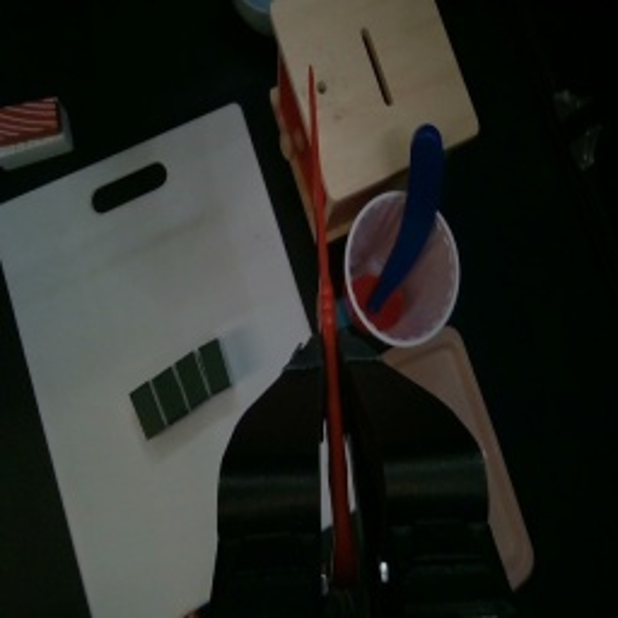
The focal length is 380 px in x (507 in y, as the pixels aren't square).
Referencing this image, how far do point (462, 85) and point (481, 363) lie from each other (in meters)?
0.227

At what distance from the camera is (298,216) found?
16.85 inches

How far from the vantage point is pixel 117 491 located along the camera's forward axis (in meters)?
0.373

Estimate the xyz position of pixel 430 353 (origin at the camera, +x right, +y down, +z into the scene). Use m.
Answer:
(0.135, 0.037, 0.426)

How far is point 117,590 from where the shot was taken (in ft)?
1.193

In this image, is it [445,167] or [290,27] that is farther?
[445,167]

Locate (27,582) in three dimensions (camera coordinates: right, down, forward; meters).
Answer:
(-0.269, 0.194, 0.355)

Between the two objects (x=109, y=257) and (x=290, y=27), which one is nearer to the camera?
(x=290, y=27)

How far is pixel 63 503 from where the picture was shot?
36.6cm

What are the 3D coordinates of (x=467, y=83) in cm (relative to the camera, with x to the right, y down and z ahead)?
(19.6, -21.4, 47.2)

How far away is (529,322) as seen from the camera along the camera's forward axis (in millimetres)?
445

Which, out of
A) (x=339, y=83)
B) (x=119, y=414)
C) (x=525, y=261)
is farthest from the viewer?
(x=525, y=261)

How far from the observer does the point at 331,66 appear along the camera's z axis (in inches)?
12.82

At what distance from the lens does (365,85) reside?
0.328m

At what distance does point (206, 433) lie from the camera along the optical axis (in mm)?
390

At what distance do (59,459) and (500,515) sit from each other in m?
0.464

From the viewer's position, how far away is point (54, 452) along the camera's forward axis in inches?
14.58

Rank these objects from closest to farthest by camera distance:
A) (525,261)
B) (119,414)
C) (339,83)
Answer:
(339,83)
(119,414)
(525,261)

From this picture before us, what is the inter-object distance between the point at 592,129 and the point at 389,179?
32.8 centimetres

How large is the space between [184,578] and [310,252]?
0.283m

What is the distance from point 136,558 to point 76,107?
1.194ft

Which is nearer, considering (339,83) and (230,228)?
(339,83)

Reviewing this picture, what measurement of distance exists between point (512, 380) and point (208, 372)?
0.340 metres
